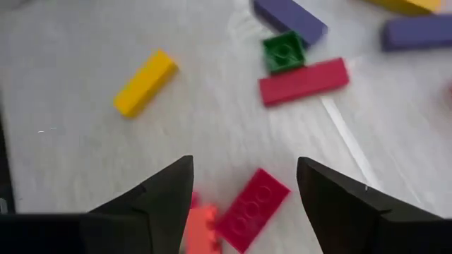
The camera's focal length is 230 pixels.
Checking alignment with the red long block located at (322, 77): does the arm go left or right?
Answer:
Right.
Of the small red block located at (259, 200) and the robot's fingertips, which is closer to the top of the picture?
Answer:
The robot's fingertips.
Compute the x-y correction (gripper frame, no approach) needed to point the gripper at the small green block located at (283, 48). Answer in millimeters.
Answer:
Right by 41 mm and up by 50 mm.
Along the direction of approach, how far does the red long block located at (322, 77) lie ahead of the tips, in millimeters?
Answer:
104 mm.
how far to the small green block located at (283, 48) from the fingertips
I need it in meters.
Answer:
0.140 m.
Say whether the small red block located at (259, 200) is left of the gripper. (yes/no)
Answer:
No.
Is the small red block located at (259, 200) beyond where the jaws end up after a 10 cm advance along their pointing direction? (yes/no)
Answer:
No.
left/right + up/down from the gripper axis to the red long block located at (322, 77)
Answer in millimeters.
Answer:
Right by 73 mm and up by 27 mm.
